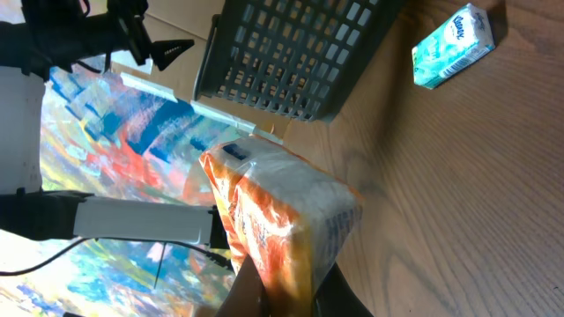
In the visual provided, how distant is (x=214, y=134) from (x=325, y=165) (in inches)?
23.52

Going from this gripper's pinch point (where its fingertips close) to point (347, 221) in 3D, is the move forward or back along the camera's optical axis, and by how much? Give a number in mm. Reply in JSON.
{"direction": "back", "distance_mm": 22}

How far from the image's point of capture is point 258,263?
7.3 centimetres

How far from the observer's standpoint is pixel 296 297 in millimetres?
65

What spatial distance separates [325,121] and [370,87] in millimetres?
143

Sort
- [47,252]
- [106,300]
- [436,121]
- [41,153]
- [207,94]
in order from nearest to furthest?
[436,121] < [207,94] < [41,153] < [47,252] < [106,300]

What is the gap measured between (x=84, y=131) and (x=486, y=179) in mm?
1173

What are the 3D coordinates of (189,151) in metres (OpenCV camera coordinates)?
(-0.335, -0.020, 1.071)

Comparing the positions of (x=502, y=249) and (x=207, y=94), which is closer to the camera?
(x=502, y=249)

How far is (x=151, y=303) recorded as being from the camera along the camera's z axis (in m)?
1.530

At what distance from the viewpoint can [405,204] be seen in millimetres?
303

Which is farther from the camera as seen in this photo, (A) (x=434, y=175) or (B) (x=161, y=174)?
(B) (x=161, y=174)

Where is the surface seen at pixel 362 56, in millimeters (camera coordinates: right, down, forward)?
(151, -182, 516)

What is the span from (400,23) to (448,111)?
24.4cm

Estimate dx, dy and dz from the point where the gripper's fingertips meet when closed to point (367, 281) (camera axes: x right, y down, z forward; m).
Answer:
(0.099, 0.103, 0.222)

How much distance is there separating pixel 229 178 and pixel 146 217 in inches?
15.96

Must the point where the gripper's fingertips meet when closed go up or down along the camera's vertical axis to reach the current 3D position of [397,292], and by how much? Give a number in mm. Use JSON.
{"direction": "down", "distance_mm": 94}

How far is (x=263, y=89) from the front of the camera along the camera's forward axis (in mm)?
543

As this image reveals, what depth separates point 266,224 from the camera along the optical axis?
7.0 centimetres

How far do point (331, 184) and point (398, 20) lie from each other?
49.5 cm

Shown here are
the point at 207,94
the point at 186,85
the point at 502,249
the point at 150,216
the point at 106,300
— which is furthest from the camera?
the point at 106,300

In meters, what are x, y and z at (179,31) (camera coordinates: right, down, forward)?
(-0.303, -0.381, 0.859)

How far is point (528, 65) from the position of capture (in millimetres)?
226

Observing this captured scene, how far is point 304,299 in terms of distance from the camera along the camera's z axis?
65mm

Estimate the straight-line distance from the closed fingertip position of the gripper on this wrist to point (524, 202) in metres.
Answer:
0.194

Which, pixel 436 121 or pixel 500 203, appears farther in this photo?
pixel 436 121

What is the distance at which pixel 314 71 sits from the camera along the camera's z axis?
52.7 centimetres
